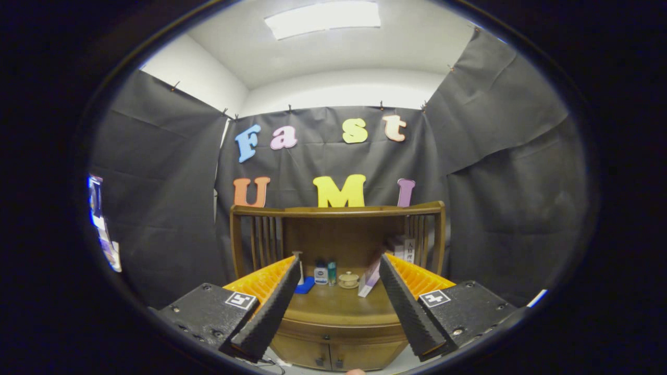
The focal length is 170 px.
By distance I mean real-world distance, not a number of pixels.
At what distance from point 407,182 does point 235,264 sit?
1.059 meters

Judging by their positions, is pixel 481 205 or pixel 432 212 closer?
pixel 432 212

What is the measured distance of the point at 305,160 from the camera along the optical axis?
1154mm

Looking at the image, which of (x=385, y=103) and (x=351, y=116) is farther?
(x=385, y=103)

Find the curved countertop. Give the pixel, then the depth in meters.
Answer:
[338, 302], 0.474 meters

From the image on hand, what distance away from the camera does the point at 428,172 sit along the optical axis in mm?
1046

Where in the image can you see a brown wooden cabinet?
(333, 333)

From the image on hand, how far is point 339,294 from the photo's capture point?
546 mm

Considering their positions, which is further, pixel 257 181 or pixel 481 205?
pixel 257 181

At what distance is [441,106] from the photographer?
94.3cm

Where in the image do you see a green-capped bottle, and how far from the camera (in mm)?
(332, 273), 641 mm

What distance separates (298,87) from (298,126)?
3.526 ft

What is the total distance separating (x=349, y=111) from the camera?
1282 mm

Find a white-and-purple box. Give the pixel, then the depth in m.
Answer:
(369, 281), 0.498 m

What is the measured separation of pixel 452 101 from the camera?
0.789 metres

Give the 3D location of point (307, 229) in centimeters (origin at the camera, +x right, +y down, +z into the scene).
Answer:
(-13.4, 20.1, 70.6)

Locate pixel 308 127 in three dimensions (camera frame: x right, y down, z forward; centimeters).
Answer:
(-24.4, -58.1, 125.8)

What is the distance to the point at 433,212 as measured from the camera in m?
0.335

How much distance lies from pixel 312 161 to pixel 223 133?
3.153 ft

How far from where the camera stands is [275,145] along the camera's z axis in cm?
122.1

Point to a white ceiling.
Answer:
(333, 57)

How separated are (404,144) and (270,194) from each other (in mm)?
1046
